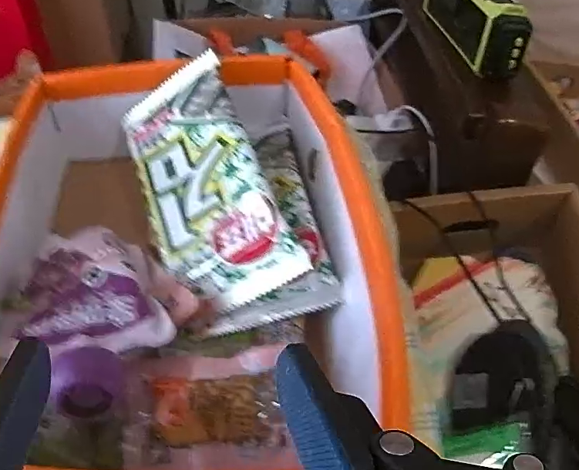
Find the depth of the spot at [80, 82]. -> Around 270 millimetres.
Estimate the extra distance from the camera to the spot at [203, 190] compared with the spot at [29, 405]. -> Looks like 162 millimetres.
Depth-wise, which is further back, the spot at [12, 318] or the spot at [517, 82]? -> The spot at [517, 82].
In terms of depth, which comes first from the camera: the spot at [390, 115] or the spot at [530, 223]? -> The spot at [530, 223].
